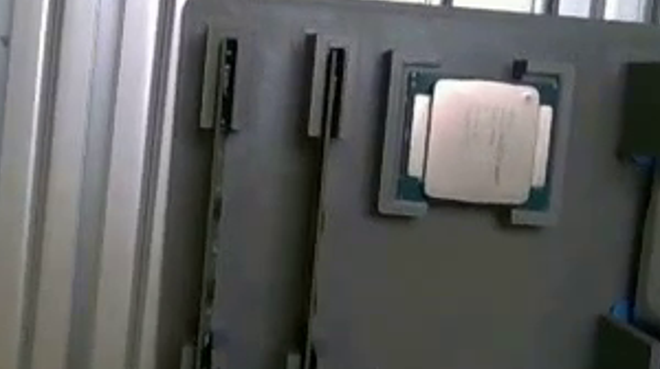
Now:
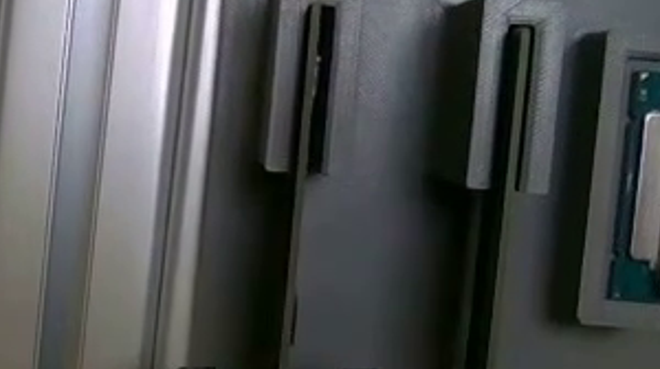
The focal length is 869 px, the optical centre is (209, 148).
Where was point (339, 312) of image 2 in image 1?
[249, 210]
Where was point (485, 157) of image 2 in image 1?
[317, 120]
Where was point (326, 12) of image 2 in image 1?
[232, 43]
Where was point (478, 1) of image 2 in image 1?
[315, 35]
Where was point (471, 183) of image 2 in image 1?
[311, 133]
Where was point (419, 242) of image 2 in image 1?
[294, 170]
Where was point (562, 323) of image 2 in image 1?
[376, 216]
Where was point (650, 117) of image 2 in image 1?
[417, 97]
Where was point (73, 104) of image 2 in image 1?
[96, 95]
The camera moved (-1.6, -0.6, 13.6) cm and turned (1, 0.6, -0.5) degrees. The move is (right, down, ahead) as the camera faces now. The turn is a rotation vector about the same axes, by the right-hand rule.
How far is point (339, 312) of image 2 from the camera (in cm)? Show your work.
Same point in image 1: (249, 210)
Lens distortion: small
With the camera's turn undone = (249, 210) rotated by (-1, -0.6, 0.5) degrees = (239, 226)
Disparity in x = 239 − 339 = -100 px
Pixels from centre = 239 − 209 = 30 px
Depth = (focal length × move right − pixels from centre × move ahead) / disparity = (869 × (-1.6) − 30 × 13.6) / (-100) = (-1390.4 − 408) / (-100) = -1798.4 / (-100) = 18.0 cm
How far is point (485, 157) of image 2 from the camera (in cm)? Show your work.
Same point in image 1: (317, 120)
Lens distortion: small
With the camera's turn undone = (317, 120) rotated by (-1, -0.6, 0.5) degrees = (308, 136)
Disparity in x = 308 − 485 = -177 px
Pixels from centre = 308 − 209 = 99 px
Depth = (focal length × move right − pixels from centre × move ahead) / disparity = (869 × (-1.6) − 99 × 13.6) / (-177) = (-1390.4 − 1346.4) / (-177) = -2736.8 / (-177) = 15.5 cm
